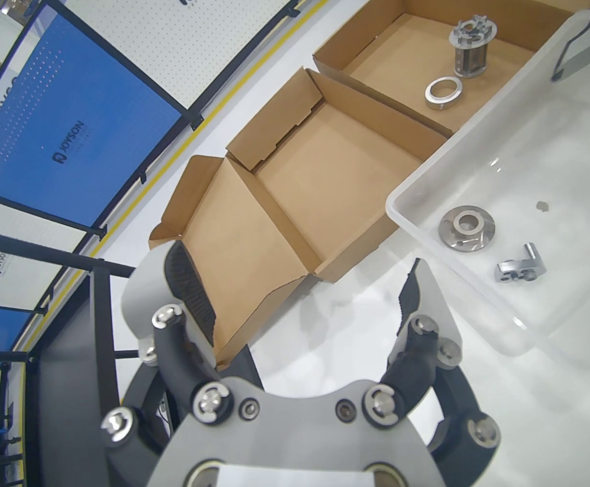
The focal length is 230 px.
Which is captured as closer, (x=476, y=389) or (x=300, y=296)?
(x=476, y=389)

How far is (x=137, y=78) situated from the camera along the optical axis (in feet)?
4.39

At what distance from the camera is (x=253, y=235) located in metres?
0.34

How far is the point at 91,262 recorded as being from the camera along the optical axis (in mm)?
363

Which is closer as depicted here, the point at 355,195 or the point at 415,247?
the point at 415,247

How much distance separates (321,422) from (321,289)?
0.27 m

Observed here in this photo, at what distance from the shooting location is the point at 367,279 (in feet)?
1.00

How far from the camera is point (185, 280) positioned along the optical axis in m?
0.10

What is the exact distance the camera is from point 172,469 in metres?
0.05

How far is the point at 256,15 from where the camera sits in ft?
4.43

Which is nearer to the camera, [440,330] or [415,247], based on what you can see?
[440,330]

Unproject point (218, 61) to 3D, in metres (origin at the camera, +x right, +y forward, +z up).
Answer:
(-0.479, 1.412, 1.146)

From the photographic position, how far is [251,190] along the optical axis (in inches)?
14.44

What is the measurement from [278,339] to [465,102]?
422mm

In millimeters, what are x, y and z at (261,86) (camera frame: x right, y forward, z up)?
(-90, 613, 419)

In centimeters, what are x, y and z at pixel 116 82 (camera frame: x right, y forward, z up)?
(-108.5, 131.1, 98.5)

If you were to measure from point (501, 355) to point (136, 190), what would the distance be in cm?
202.7

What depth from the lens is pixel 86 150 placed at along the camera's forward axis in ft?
4.59

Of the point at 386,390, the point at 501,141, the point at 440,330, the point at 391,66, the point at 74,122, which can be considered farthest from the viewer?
the point at 74,122

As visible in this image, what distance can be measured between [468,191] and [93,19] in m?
1.84

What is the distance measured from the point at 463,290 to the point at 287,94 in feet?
1.32

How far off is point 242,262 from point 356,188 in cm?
20.1

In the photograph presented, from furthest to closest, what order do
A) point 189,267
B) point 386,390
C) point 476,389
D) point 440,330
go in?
point 476,389 → point 189,267 → point 440,330 → point 386,390
